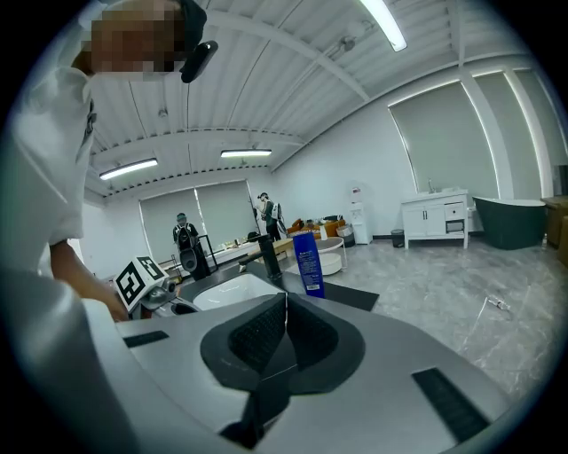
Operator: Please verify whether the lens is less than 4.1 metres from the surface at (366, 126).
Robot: Yep
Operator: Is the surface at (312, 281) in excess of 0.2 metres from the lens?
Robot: Yep
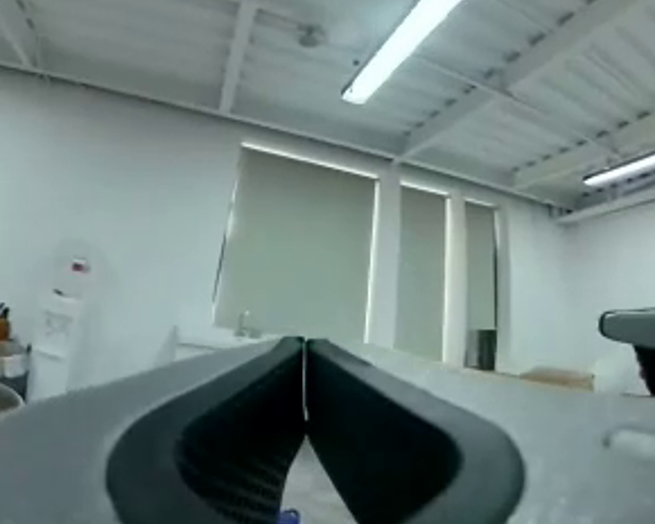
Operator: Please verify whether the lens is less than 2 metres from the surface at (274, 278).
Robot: Nope
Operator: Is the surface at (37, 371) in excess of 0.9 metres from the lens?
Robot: Yep
